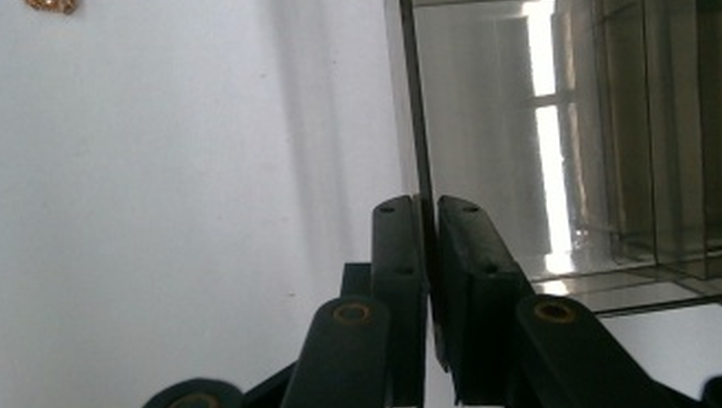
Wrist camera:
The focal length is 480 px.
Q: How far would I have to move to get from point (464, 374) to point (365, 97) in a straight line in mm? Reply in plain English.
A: The estimated distance from point (365, 97) to point (464, 374) is 100 mm.
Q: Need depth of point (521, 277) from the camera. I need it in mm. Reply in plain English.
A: From the viewpoint of this photo, point (521, 277) is 74 mm away.
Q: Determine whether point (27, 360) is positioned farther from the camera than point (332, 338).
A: yep
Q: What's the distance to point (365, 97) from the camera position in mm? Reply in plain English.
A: The camera sees point (365, 97) at a depth of 154 mm.
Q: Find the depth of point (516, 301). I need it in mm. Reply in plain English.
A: Point (516, 301) has a depth from the camera of 73 mm.
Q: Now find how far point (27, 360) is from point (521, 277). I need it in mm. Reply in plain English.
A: Measured point to point, point (521, 277) and point (27, 360) are 164 mm apart.
